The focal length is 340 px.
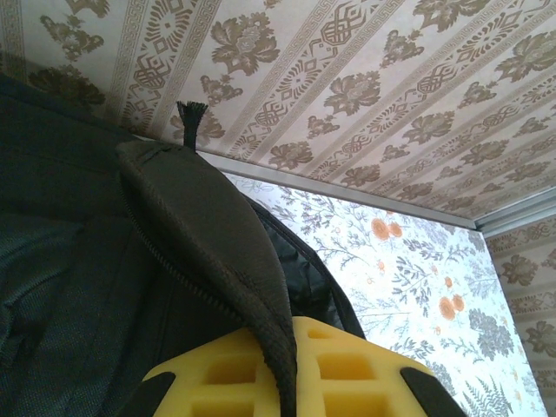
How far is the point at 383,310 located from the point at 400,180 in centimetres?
23.0

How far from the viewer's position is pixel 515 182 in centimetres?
64.2

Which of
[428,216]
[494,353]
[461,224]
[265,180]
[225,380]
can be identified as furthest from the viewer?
[461,224]

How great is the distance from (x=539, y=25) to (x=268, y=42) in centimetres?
27.0

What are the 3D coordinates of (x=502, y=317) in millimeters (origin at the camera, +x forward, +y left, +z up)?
(658, -436, -213)

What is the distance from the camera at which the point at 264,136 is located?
1.487 ft

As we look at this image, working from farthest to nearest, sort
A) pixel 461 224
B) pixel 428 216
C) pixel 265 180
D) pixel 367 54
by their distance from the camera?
pixel 461 224 > pixel 428 216 > pixel 265 180 > pixel 367 54

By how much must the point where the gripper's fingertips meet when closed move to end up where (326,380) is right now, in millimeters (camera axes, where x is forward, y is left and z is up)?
(-32, -6, 3)

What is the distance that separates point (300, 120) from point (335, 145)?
0.264ft

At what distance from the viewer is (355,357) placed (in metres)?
0.071

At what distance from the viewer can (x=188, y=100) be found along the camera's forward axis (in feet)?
1.259

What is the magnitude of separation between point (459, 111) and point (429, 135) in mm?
51

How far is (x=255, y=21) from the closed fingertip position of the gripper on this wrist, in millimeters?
295

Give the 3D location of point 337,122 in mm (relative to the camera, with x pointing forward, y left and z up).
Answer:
(440, -74, 113)

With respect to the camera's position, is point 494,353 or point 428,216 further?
point 428,216

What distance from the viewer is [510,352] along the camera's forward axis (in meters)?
0.623

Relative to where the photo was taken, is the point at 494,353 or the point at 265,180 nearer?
the point at 265,180

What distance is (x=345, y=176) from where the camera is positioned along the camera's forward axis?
0.567m

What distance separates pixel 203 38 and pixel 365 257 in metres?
0.374

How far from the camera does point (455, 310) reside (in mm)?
589

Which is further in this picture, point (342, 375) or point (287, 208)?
point (287, 208)

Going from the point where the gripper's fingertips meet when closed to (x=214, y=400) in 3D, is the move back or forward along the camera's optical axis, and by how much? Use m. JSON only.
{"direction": "back", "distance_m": 0.034}

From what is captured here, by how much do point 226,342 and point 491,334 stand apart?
69.9cm

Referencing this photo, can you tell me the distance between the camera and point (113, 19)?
0.291m

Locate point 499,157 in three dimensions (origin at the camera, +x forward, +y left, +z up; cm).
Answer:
(55.3, -36.0, 8.5)

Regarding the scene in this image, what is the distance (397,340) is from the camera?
1.599 feet

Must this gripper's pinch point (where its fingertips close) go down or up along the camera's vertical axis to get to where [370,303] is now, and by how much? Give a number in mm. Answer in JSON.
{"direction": "down", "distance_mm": 103}
